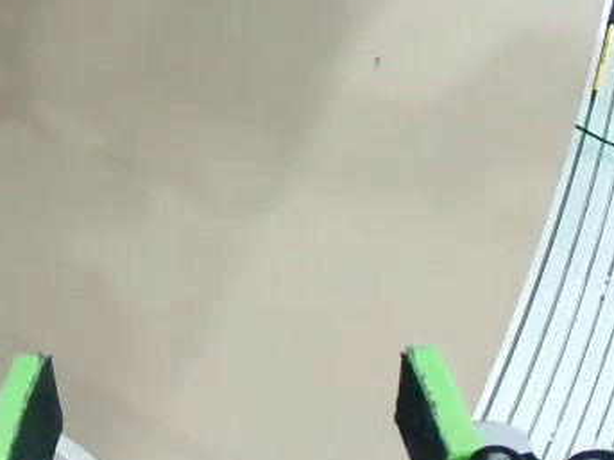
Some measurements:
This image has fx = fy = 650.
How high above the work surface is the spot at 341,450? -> Its height is 0 mm.
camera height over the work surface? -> It's 437 mm up.
